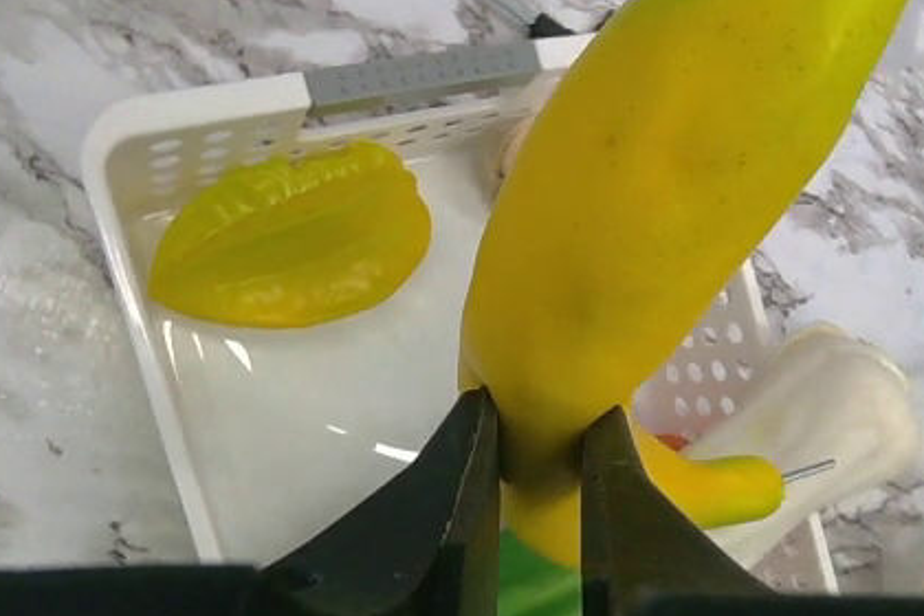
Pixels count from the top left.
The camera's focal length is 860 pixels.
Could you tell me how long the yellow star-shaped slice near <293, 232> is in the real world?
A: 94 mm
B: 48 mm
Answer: A: 94 mm
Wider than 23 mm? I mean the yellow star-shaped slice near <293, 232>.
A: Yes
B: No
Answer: A: Yes
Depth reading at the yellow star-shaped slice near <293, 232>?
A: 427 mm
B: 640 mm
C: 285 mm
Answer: C: 285 mm
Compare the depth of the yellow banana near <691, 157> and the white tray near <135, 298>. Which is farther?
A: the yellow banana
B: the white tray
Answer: B: the white tray
